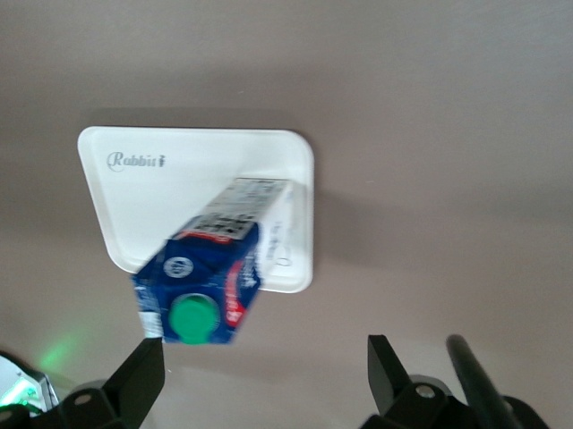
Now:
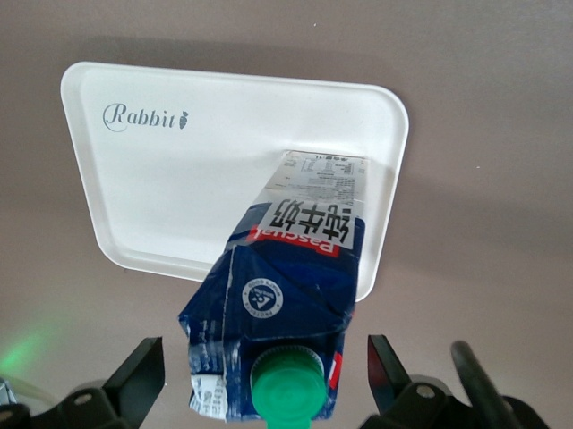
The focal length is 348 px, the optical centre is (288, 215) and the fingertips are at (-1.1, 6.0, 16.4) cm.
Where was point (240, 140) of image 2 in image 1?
[201, 173]
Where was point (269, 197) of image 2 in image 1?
[206, 211]
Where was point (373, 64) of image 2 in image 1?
[283, 115]
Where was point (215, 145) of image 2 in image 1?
[184, 177]
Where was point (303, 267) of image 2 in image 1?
[205, 250]
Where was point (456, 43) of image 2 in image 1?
[335, 97]
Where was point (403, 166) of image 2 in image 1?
[316, 184]
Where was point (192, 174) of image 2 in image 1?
[171, 199]
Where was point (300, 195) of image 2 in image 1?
[227, 209]
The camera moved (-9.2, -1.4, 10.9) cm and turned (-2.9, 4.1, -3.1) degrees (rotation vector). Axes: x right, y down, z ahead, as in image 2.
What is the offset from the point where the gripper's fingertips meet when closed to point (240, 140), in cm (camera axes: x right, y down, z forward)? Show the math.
Match in image 1: (201, 173)
Lens distortion: small
Corrected for the turn = (201, 173) rotated by (2.9, -4.1, 3.1) degrees = (176, 148)
Shift in x = 176 − 240 = -64 px
Pixels from centre = 176 − 288 = -112 px
Depth = (focal length × move right − pixels from centre × move ahead) / shift = (348 × (-9.2) − (-112) × 10.9) / (-64) = (-3201.6 − (-1220.8)) / (-64) = -1980.8 / (-64) = 30.9 cm
Right of the camera = (x − centre x) × depth / focal length = (240 − 288) × 30.9 / 348 = -4.3 cm
Down from the camera = (y − centre y) × depth / focal length = (140 − 215) × 30.9 / 348 = -6.7 cm
Offset = (right, down, depth) − fingertips = (-4.3, -6.7, 30.9) − (-1.1, 6.0, 16.4) = (-3.2, -12.7, 14.5) cm
Is that point where the fingertips would close? no
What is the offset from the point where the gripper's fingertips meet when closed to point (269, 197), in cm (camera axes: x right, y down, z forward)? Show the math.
Match in image 1: (206, 211)
Lens distortion: small
Corrected for the turn = (206, 211) rotated by (2.9, -4.1, 3.1) degrees = (180, 188)
Shift in x = 180 − 269 = -89 px
Pixels from centre = 180 − 288 = -108 px
Depth = (focal length × move right − pixels from centre × move ahead) / shift = (348 × (-9.2) − (-108) × 10.9) / (-89) = (-3201.6 − (-1177.2)) / (-89) = -2024.4 / (-89) = 22.7 cm
Right of the camera = (x − centre x) × depth / focal length = (269 − 288) × 22.7 / 348 = -1.2 cm
Down from the camera = (y − centre y) × depth / focal length = (197 − 215) × 22.7 / 348 = -1.2 cm
Offset = (right, down, depth) − fingertips = (-1.2, -1.2, 22.7) − (-1.1, 6.0, 16.4) = (-0.1, -7.2, 6.3) cm
Is that point where the fingertips would close? no
